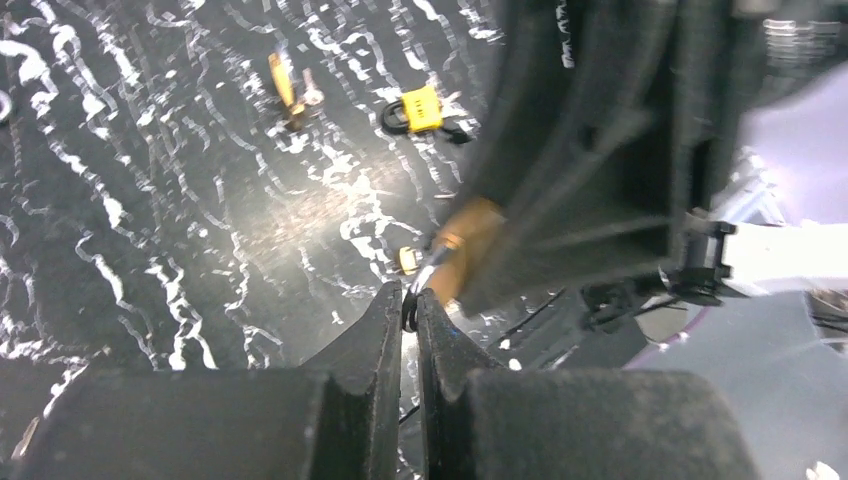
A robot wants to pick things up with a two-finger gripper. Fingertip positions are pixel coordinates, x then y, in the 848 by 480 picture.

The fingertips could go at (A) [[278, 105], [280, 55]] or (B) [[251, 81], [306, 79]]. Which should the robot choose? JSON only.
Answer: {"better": "B", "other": "finger_hits_object"}

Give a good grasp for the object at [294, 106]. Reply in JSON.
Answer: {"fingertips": [[269, 100], [298, 92]]}

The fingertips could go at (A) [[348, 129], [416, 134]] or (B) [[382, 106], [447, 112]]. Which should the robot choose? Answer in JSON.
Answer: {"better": "B", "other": "finger_hits_object"}

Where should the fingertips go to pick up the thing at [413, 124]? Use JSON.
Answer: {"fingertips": [[384, 110], [446, 110]]}

